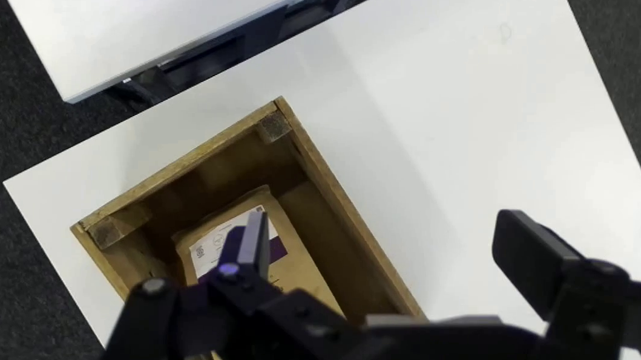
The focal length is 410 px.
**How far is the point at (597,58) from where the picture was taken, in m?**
About 1.443 metres

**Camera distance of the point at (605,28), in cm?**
About 144.3 centimetres

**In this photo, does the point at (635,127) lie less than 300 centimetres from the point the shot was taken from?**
Yes

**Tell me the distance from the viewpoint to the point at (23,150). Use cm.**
About 117.0 centimetres

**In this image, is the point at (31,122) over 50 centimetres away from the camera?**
Yes

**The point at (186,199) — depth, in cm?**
About 49.3 centimetres

